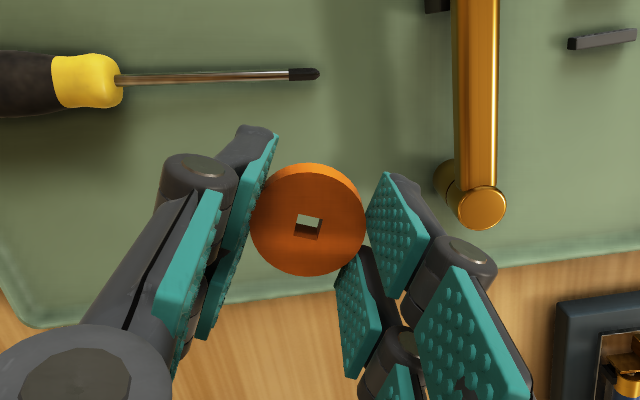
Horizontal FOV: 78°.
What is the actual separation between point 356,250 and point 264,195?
38 millimetres

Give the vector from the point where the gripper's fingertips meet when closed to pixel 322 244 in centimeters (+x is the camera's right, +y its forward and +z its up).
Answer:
(0.5, 1.1, -0.3)

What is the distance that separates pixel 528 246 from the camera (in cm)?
25.2

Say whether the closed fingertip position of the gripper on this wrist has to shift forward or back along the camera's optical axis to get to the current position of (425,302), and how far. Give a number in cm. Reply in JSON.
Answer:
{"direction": "back", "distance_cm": 3.5}

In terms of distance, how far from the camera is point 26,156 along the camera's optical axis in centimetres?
22.8

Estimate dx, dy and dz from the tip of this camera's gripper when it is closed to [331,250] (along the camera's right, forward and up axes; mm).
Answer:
(8, 12, -5)

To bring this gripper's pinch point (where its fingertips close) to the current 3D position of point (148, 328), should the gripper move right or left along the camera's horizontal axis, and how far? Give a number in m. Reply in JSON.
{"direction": "left", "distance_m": 0.017}

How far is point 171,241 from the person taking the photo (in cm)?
6.0

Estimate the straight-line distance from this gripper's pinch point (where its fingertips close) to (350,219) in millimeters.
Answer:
17

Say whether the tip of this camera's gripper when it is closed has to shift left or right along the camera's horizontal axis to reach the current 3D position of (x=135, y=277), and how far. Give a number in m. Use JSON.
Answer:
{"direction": "left", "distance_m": 0.021}

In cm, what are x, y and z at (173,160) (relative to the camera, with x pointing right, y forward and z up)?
(-3.1, 8.3, 0.8)

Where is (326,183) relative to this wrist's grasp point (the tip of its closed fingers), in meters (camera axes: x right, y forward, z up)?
(0.006, 0.002, 0.018)

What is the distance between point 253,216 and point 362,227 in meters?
0.037

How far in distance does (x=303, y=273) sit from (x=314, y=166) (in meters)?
0.039

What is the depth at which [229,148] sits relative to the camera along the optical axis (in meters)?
0.105

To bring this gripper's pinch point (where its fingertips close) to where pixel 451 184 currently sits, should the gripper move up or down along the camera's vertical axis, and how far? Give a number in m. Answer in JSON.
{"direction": "up", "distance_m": 0.021}

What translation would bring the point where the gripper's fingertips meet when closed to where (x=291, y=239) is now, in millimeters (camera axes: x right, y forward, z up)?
(-6, 10, -1)

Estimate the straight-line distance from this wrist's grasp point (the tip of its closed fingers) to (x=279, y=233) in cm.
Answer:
1.3

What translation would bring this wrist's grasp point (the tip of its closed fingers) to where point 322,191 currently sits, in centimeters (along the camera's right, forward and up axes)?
(0.5, 0.3, 1.5)

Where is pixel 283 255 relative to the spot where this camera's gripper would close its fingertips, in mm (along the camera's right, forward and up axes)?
(-9, 12, -7)
